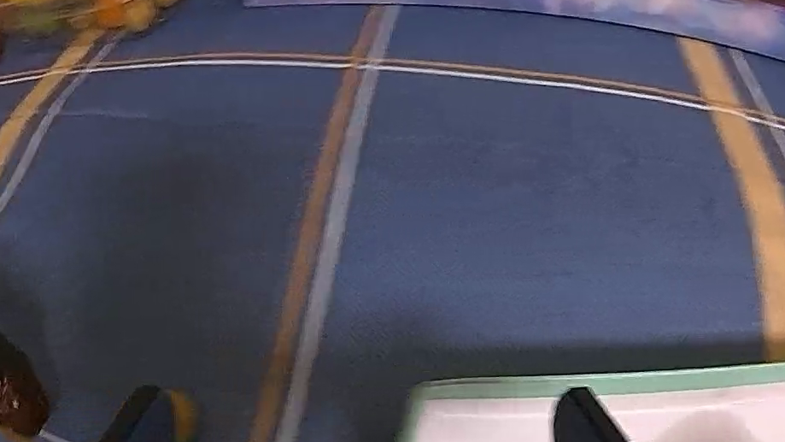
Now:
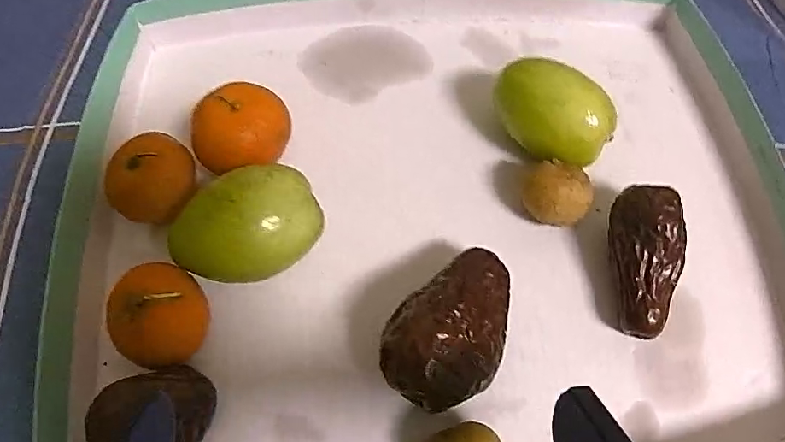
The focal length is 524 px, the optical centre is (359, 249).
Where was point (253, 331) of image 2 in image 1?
out of view
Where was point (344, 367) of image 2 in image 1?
out of view
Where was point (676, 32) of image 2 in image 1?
out of view
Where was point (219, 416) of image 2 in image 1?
out of view
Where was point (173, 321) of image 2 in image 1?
out of view
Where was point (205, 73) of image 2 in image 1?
out of view
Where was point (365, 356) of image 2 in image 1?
out of view
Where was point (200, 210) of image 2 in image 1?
out of view
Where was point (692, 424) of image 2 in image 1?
out of view
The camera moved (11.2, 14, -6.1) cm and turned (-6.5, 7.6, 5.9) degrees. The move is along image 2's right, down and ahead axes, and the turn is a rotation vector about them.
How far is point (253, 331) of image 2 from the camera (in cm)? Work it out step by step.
Match in image 1: out of view, so can't triangulate
Depth by eye ≈ 18.0 cm
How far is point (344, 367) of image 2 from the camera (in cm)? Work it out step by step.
Match in image 1: out of view, so can't triangulate
Depth by eye ≈ 17.3 cm
